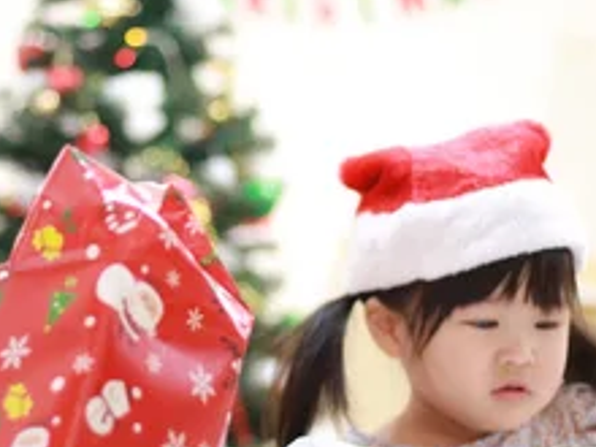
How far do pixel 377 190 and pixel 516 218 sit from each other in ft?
0.53

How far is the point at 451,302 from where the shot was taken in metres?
1.46

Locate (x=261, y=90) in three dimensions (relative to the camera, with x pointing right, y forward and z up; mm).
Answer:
(-77, 2979, 276)

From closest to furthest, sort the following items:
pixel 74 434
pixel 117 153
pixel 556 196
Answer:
pixel 74 434
pixel 556 196
pixel 117 153

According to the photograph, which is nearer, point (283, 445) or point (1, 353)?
point (1, 353)

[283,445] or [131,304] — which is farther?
[283,445]

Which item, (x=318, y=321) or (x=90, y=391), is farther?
(x=318, y=321)

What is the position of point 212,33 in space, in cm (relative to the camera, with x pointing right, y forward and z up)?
(-13, 217, 29)

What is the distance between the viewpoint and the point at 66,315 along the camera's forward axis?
82 centimetres

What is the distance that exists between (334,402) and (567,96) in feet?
6.46

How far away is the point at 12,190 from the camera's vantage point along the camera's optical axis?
217 cm

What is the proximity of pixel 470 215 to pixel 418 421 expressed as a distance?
22 cm

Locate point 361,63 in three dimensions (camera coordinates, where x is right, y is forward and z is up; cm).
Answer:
(14, 316, 35)

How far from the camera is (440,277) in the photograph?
1456mm

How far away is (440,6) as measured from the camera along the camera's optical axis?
332 cm

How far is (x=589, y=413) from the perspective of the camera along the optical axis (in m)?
1.50

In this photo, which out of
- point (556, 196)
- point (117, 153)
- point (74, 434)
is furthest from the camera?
point (117, 153)

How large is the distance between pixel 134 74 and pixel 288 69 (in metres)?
0.98

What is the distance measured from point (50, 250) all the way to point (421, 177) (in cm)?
71

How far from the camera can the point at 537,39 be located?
350 cm

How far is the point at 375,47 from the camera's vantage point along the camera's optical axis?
319cm

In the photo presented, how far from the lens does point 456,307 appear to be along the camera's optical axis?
146 cm

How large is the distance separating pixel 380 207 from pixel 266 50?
1.54 m
